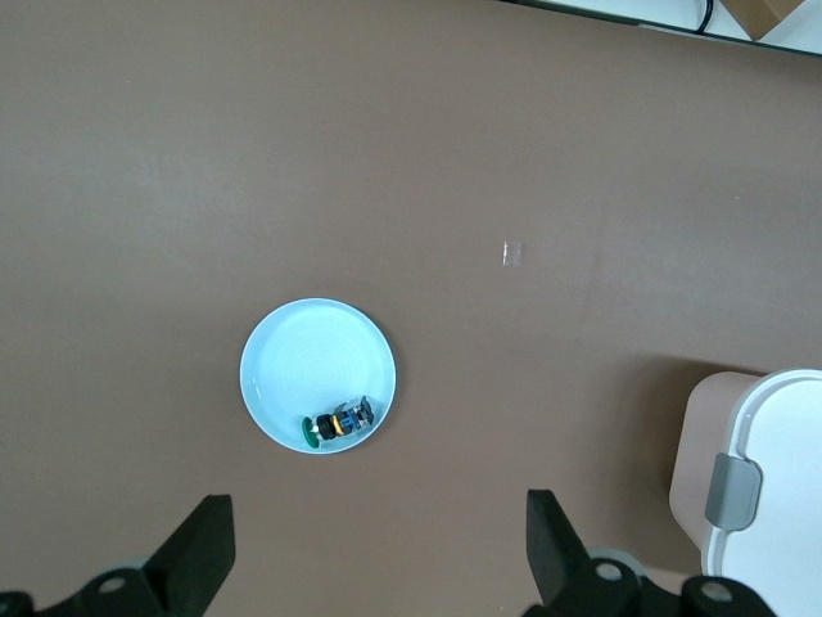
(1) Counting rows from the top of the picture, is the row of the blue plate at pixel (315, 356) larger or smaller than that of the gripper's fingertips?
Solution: smaller
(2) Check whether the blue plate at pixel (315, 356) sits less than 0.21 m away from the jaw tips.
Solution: no
